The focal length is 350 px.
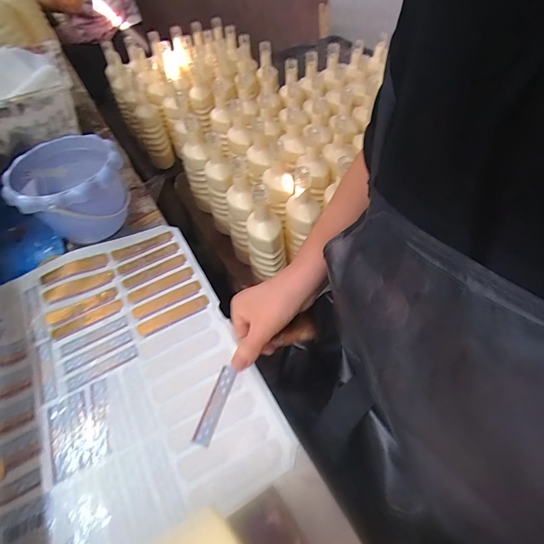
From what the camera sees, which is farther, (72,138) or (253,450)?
(72,138)

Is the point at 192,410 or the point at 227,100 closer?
the point at 192,410

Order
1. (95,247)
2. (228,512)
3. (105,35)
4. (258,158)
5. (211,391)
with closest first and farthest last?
1. (228,512)
2. (211,391)
3. (95,247)
4. (258,158)
5. (105,35)

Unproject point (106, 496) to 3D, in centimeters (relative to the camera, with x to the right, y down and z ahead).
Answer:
(-15.5, 21.0, 33.0)

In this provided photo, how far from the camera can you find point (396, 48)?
0.854 ft

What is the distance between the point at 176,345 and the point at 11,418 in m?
0.188

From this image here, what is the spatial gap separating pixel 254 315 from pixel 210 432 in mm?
126

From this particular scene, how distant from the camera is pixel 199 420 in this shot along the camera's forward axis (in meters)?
0.369

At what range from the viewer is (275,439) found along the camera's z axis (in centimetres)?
35.4

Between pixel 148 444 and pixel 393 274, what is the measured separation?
296mm

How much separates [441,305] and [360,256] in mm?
72

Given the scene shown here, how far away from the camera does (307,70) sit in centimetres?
102.5

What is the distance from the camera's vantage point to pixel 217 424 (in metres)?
0.364

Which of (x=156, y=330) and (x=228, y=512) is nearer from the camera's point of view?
(x=228, y=512)

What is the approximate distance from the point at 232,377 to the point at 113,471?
143 millimetres

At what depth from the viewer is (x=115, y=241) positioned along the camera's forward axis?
53.3 cm

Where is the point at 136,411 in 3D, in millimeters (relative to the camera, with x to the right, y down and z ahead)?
(-145, 150, 378)

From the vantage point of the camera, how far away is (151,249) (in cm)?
53.4

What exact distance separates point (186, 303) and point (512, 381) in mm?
368

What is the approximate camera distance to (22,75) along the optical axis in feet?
2.554

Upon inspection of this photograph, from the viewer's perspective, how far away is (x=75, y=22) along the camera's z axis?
1667 millimetres

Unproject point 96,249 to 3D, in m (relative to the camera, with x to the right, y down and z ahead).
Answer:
(-0.258, -0.034, 0.519)

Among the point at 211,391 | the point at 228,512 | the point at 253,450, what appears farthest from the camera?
the point at 211,391
